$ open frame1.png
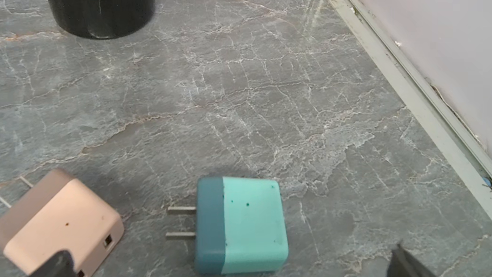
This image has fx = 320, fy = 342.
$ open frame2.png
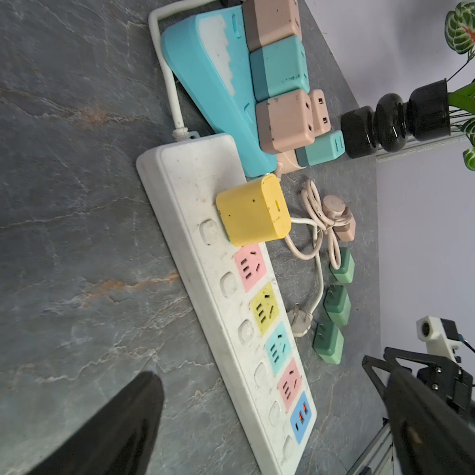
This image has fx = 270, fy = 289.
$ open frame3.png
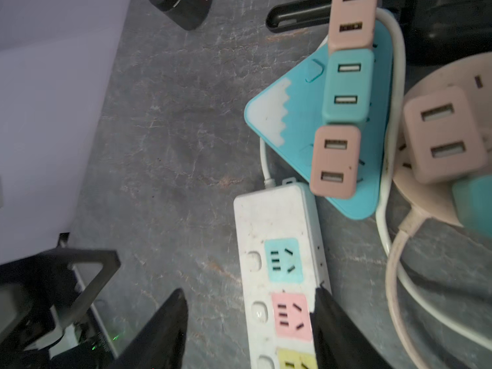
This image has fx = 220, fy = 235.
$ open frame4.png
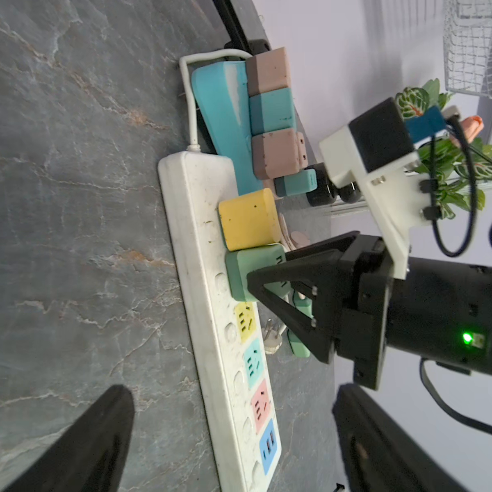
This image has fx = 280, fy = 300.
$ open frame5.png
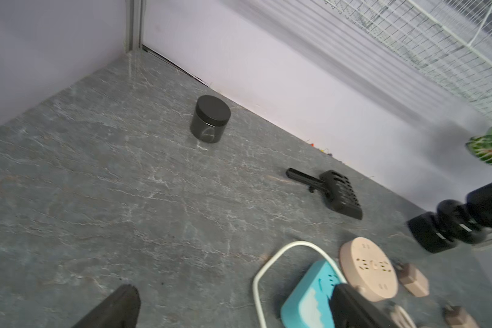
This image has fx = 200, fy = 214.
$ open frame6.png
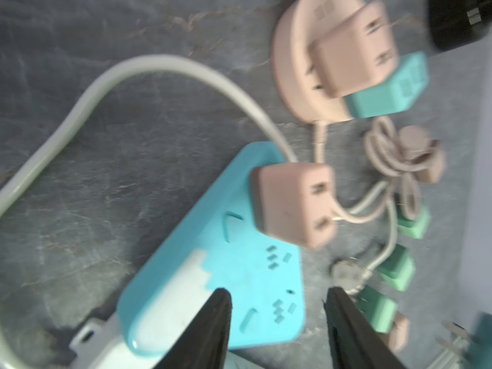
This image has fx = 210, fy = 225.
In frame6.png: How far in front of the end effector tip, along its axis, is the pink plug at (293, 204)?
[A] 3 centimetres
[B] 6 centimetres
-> [A]
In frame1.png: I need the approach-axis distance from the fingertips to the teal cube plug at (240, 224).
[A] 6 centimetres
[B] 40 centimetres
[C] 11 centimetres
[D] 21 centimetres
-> [A]
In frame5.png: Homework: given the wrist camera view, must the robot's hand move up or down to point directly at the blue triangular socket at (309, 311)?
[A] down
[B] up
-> [A]
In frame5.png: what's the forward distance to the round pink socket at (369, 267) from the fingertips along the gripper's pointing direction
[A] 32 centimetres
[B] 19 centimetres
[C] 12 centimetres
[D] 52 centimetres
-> [B]
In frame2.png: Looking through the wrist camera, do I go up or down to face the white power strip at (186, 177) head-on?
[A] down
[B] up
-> [B]
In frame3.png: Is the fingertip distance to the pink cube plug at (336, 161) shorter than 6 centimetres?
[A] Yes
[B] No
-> [B]
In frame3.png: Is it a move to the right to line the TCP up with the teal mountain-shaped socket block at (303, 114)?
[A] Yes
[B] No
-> [A]
